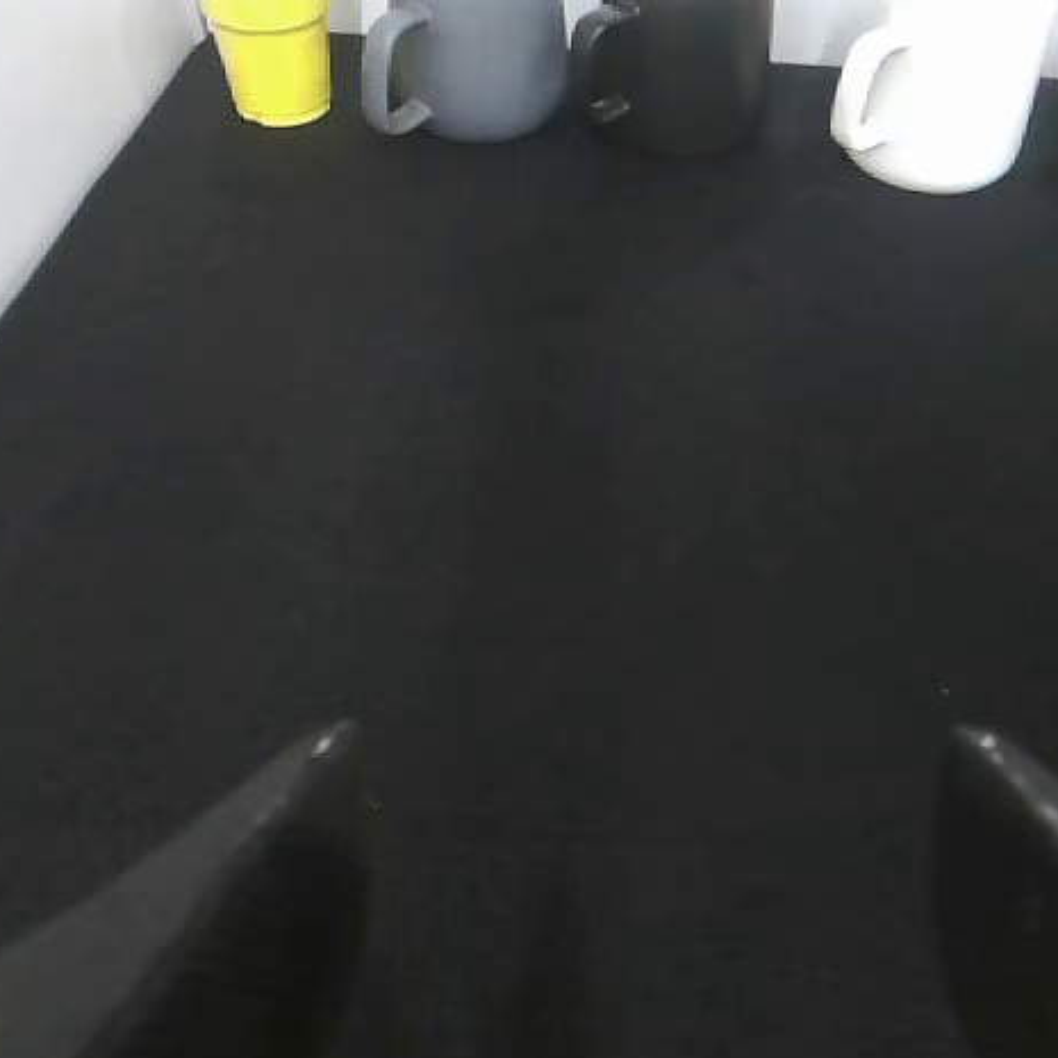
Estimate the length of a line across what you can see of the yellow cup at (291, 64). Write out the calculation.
Real size ≈ 4.7 cm
Endpoints: (224, 64), (331, 64)
Size in the image = 331 - 224 = 107 px
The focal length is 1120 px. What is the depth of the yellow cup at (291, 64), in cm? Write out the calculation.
Distance = focal length · real size / size in the image = 1120 · 4.7 / 107 = 49.2 cm
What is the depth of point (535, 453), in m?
0.374
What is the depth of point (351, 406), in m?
0.389
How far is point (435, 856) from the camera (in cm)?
27.3
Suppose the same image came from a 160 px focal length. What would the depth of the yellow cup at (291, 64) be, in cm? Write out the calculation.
Distance = focal length · real size / size in the image = 160 · 4.7 / 107 = 7.0 cm
